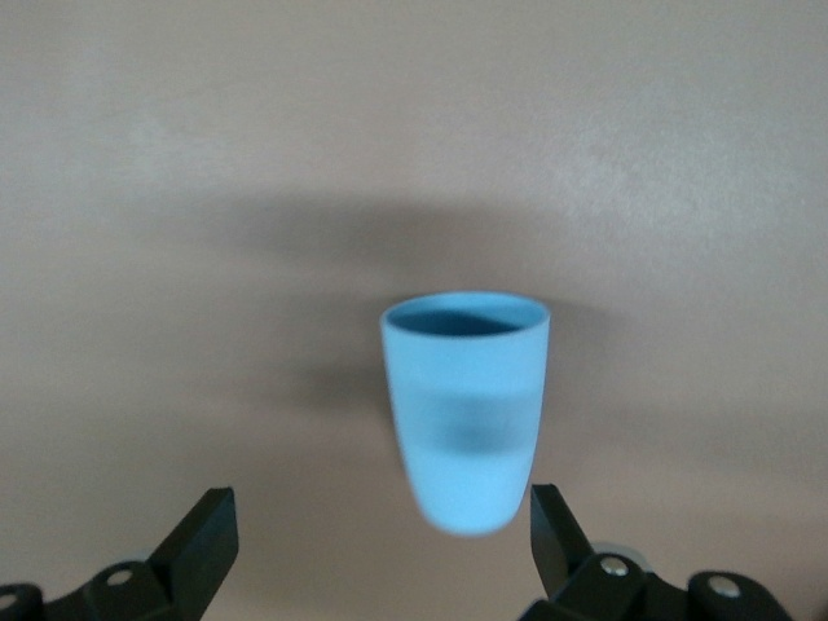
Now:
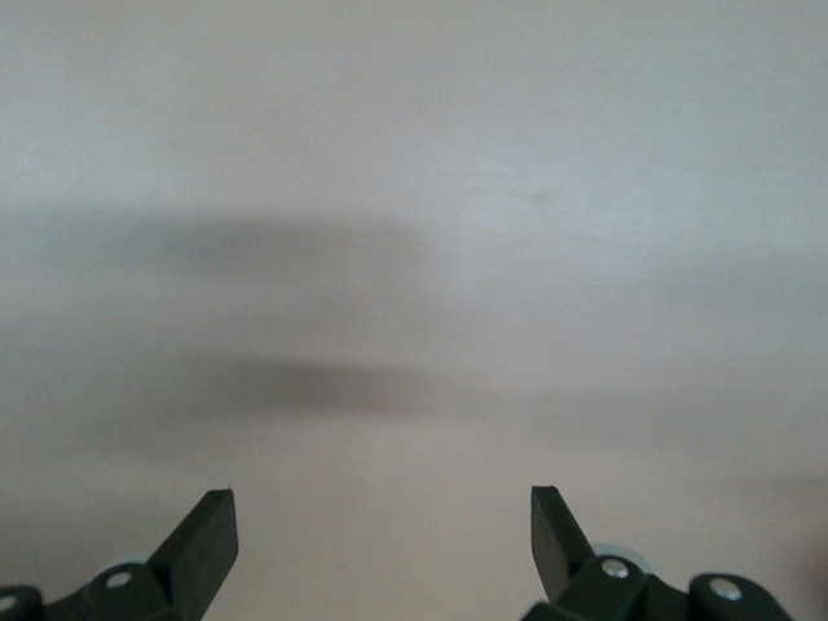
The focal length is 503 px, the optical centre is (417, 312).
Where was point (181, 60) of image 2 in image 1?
[86, 64]
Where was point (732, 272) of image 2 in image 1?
[630, 269]
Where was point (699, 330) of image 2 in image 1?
[591, 333]
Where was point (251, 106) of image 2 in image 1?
[143, 104]
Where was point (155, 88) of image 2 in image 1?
[68, 92]
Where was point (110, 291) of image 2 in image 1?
[47, 271]
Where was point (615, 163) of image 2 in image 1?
[486, 147]
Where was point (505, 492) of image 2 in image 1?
[387, 486]
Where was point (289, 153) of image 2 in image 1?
[175, 147]
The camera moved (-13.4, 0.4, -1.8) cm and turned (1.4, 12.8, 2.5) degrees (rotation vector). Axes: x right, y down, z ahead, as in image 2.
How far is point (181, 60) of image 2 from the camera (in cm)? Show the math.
Match in image 1: (86, 64)
Lens distortion: small
Without the rotation = (86, 64) rotated by (-1.4, -12.8, -2.5) degrees = (-114, 50)
Disparity in x = -114 - 181 = -295 px
Pixels from centre = -114 - 417 = -531 px
Depth = (focal length * move right - pixels from centre * move ahead) / disparity = (503 * (-13.4) - (-531) * (-1.8)) / (-295) = (-6740.2 - 955.8) / (-295) = -7696 / (-295) = 26.1 cm
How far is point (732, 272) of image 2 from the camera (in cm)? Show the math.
Match in image 1: (630, 269)
Lens distortion: small
Without the rotation = (630, 269) rotated by (-1.4, -12.8, -2.5) degrees = (505, 277)
Disparity in x = 505 - 732 = -227 px
Pixels from centre = 505 - 417 = 88 px
Depth = (focal length * move right - pixels from centre * move ahead) / disparity = (503 * (-13.4) - 88 * (-1.8)) / (-227) = (-6740.2 - (-158.4)) / (-227) = -6581.8 / (-227) = 29.0 cm
